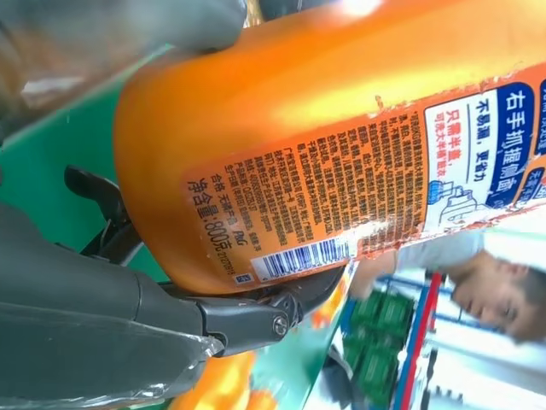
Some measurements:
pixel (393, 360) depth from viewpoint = 2.57 m
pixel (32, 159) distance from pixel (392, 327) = 2.85 m
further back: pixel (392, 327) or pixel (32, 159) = pixel (392, 327)
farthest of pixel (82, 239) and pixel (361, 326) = pixel (361, 326)
